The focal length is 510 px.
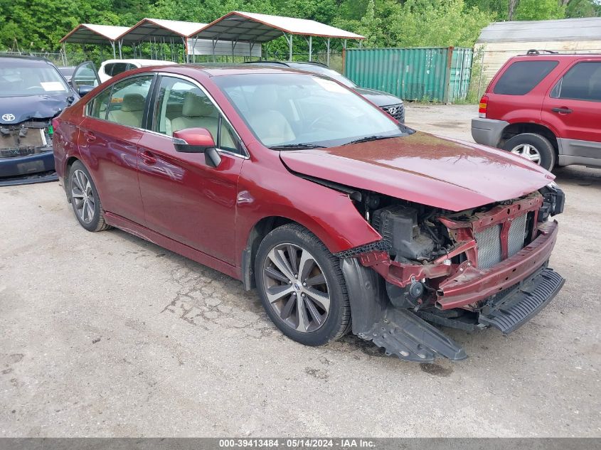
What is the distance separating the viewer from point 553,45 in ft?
87.3

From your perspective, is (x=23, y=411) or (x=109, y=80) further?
(x=109, y=80)

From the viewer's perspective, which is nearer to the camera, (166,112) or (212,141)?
(212,141)

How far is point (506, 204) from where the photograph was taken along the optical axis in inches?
125

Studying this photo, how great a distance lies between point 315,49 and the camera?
37062 mm

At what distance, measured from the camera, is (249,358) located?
3.21 meters

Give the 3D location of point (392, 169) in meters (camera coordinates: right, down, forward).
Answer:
(0.55, -0.33, 3.04)

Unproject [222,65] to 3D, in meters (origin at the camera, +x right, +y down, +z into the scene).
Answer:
(-0.67, -1.39, 4.42)

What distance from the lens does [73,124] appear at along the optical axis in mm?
5383

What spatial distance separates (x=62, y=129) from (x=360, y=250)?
423 centimetres

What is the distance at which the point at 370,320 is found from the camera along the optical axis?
296cm

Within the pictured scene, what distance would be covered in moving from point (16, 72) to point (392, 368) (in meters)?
7.96

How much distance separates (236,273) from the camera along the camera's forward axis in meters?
3.71

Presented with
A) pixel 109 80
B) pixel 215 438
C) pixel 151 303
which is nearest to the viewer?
pixel 215 438

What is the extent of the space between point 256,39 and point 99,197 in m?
22.4

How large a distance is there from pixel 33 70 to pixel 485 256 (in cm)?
825

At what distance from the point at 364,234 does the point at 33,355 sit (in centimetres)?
225

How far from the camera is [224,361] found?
3.18 metres

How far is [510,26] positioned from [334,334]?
31.2 metres

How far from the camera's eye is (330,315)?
3088 millimetres

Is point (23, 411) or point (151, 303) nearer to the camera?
point (23, 411)

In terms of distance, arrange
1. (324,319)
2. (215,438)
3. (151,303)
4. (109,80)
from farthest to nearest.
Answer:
(109,80) > (151,303) > (324,319) > (215,438)

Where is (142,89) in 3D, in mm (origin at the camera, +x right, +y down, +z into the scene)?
(-1399, -1197, 4516)
